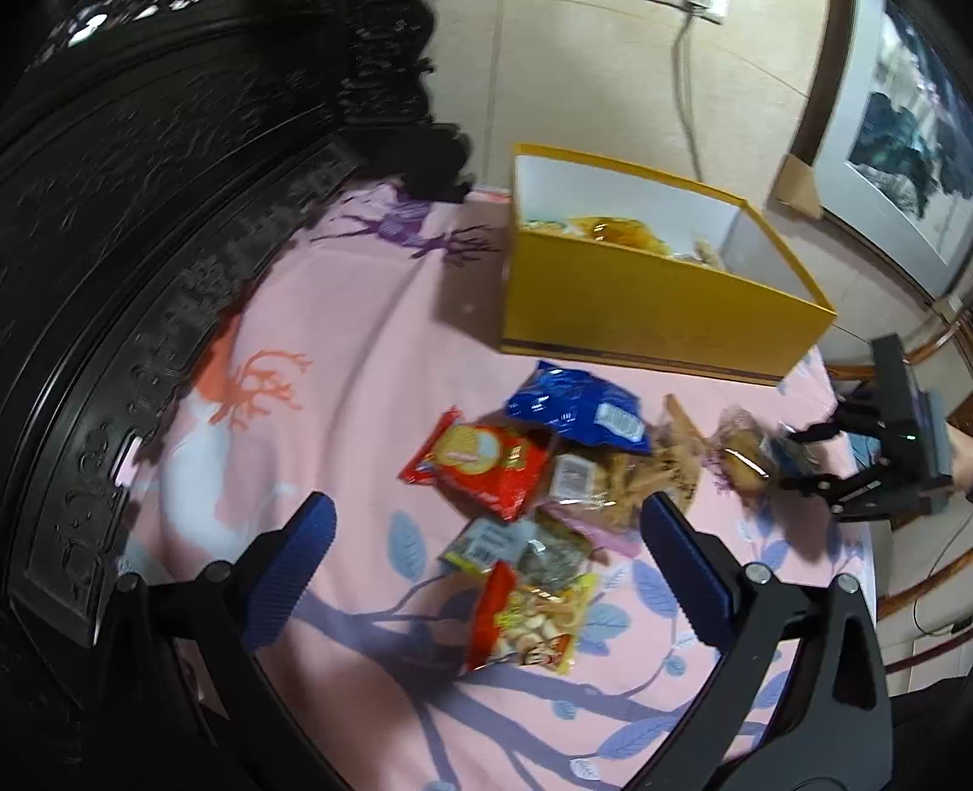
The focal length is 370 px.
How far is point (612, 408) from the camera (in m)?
0.224
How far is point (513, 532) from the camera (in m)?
0.217
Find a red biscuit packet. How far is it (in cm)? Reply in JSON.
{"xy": [488, 462], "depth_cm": 22.9}
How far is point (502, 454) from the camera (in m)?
0.231
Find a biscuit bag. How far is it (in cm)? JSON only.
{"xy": [518, 624], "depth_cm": 17.8}
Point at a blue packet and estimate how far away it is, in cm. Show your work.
Position in the image: (589, 410)
Edge pixels: (523, 385), (645, 430)
Span in the image = sqrt((645 - 523)**2 + (430 - 385)**2) = 130 px
Real span ~ 8.3 cm
Depth = focal length * real span / span in the image = 370 * 8.3 / 130 = 23.6 cm
